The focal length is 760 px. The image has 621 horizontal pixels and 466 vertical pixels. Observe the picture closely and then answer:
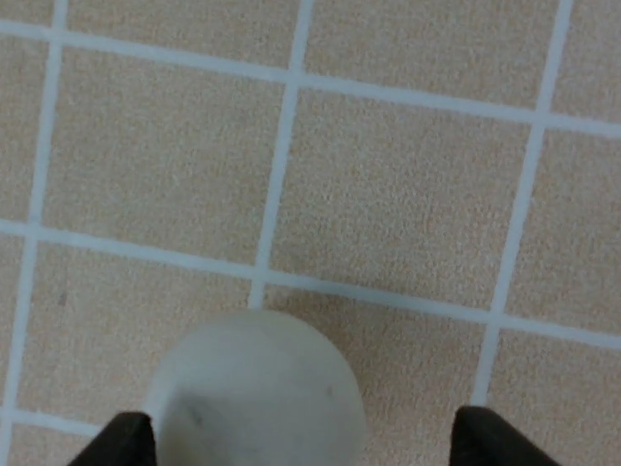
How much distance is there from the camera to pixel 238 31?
0.491ft

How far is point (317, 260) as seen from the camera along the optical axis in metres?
0.153

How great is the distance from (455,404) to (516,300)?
0.024 m

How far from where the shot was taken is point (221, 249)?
15.3 centimetres

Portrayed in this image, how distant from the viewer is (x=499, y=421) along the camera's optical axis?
0.355 ft

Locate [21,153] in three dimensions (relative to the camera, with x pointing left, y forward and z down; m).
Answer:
(0.059, 0.153, -0.016)

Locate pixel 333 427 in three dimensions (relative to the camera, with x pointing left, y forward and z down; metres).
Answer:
(-0.004, 0.118, 0.031)

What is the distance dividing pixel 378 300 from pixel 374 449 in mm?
31

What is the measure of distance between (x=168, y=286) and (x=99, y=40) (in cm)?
5.1

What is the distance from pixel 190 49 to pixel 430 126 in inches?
1.94

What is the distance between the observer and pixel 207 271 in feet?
0.504

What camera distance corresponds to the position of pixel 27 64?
0.152 meters

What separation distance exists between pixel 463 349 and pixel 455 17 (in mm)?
65

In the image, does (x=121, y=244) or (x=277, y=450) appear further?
(x=121, y=244)

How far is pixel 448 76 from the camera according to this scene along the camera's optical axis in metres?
0.149

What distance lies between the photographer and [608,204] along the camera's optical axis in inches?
5.90

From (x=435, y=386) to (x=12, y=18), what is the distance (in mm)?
112

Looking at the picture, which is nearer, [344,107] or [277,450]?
[277,450]

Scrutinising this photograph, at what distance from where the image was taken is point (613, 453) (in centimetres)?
15.4

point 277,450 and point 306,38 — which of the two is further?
point 306,38

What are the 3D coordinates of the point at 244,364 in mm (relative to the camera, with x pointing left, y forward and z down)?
(11, 121, 21)
